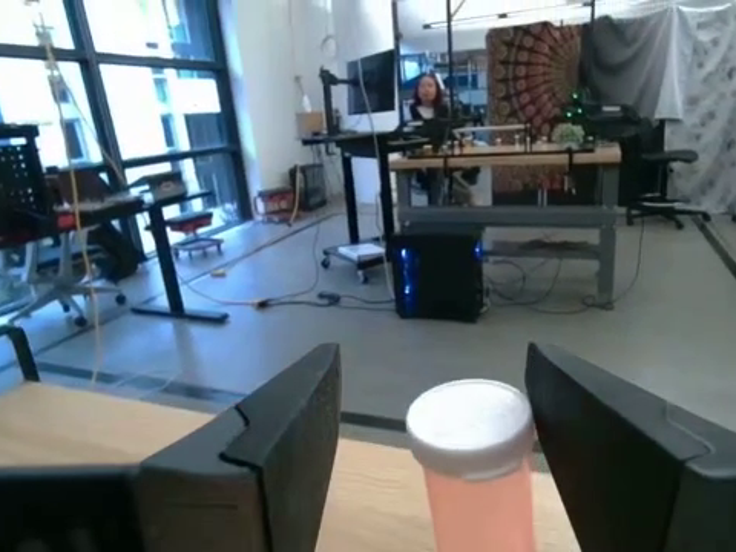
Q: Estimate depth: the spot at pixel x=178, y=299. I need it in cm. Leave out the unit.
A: 308.8
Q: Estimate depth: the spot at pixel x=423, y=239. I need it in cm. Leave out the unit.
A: 257.7
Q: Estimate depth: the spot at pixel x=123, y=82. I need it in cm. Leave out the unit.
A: 416.5
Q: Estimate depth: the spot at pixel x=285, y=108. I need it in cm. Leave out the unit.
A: 537.6
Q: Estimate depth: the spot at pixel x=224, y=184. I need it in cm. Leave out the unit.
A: 515.4
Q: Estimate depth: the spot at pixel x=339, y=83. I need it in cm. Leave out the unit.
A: 316.7
